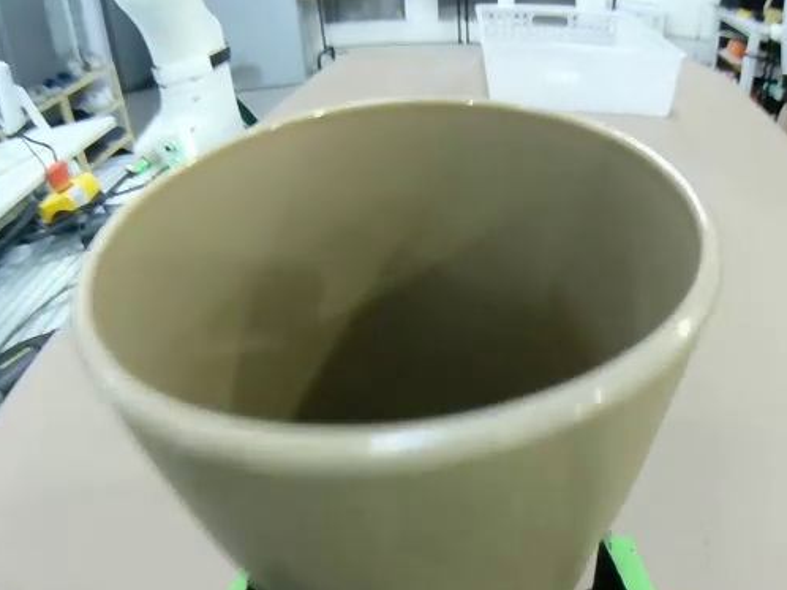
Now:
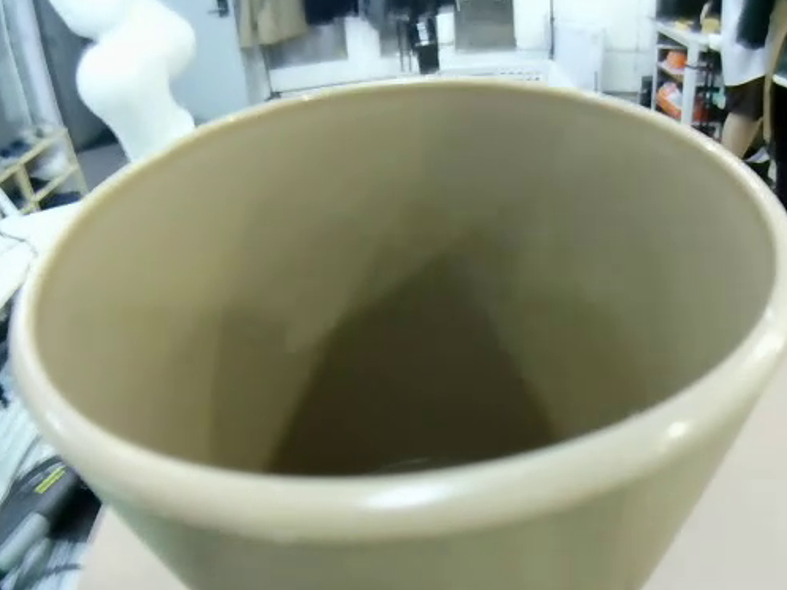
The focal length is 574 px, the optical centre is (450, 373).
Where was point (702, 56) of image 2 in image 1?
[762, 46]
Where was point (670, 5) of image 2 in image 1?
out of view
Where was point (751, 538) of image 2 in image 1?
[781, 463]
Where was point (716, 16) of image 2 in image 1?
[779, 8]
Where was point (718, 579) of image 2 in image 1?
[735, 505]
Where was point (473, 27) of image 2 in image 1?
[533, 0]
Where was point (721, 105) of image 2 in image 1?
[777, 96]
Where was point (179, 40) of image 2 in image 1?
out of view
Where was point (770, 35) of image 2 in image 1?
out of view
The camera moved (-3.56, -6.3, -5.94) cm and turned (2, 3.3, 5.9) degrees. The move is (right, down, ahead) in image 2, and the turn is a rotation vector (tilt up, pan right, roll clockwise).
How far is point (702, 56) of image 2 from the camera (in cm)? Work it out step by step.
Same point in image 1: (762, 46)
Lens distortion: too large to triangulate
Depth ≈ 227.6 cm
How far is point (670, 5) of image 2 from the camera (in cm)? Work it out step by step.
Same point in image 1: out of view, so can't triangulate
Depth ≈ 297.3 cm
